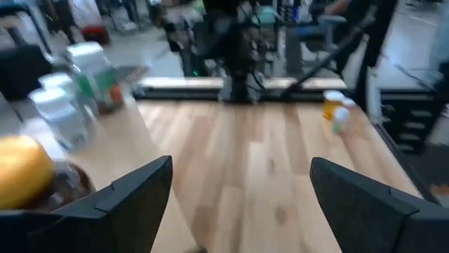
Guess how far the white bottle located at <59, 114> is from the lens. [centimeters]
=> 32.0 cm.
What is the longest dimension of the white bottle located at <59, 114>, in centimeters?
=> 9.3 cm.
